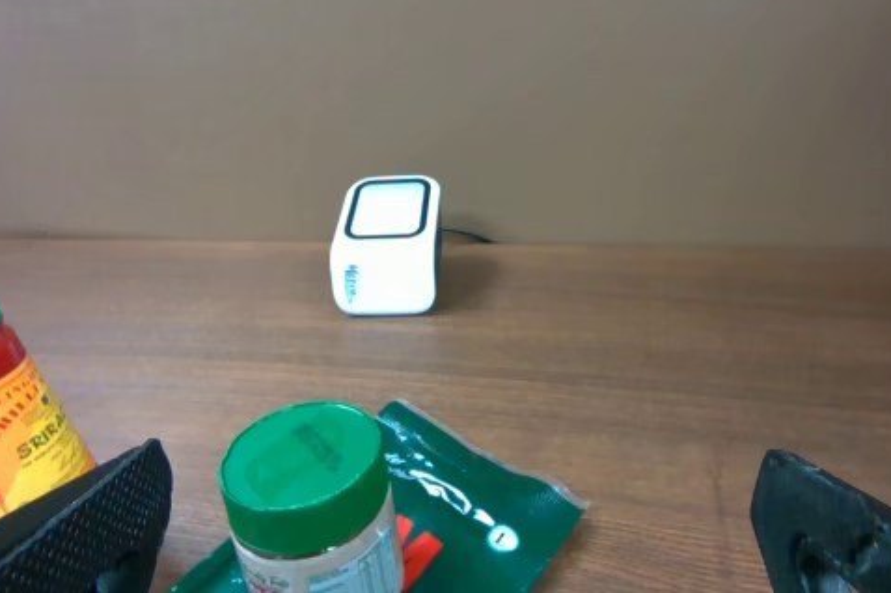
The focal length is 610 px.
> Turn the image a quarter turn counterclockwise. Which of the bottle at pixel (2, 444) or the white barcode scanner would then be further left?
the white barcode scanner
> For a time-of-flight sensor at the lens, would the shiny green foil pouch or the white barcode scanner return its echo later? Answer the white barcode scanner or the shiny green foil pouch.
the white barcode scanner
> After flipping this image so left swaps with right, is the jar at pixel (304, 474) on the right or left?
right
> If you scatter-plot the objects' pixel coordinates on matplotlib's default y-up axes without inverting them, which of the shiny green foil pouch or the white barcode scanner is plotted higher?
the shiny green foil pouch
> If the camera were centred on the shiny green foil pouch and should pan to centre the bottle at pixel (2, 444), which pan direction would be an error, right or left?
right
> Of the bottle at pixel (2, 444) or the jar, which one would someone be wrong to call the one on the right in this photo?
the bottle
